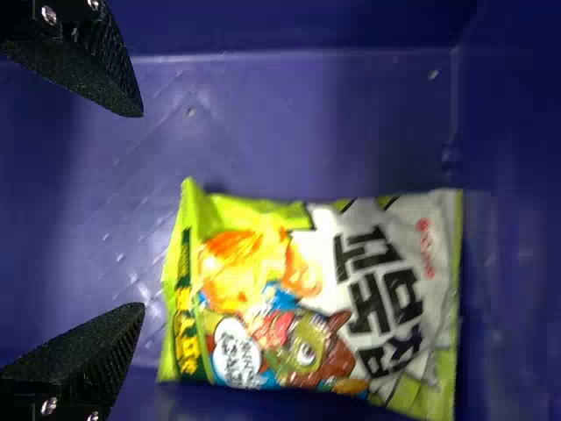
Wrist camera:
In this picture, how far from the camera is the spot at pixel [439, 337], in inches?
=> It's roughly 9.7 inches from the lens.
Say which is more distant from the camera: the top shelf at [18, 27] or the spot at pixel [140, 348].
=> The camera can't see the top shelf from here.
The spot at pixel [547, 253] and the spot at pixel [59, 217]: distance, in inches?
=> Somewhere around 15.8 inches.
